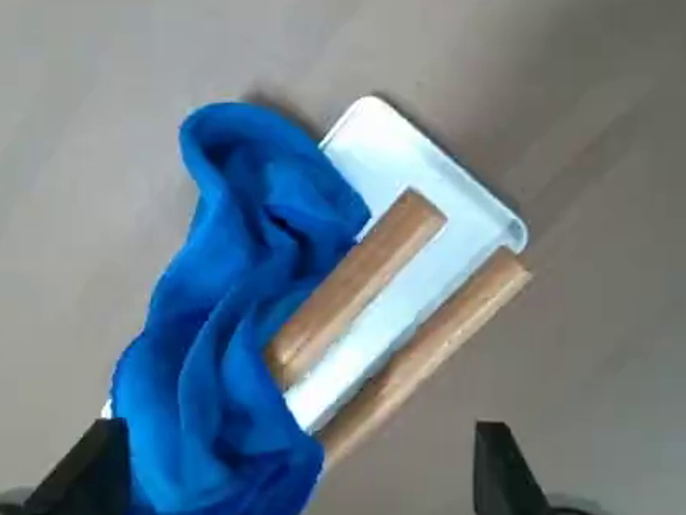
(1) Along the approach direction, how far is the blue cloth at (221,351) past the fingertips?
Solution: About 5.9 cm along the axis.
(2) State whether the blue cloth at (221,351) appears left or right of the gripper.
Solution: Looks like left.
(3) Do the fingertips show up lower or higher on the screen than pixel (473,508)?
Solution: In the picture, the fingertips appear higher than pixel (473,508).
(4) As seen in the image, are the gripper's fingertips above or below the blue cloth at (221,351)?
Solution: In the image, the gripper's fingertips are below the blue cloth at (221,351).
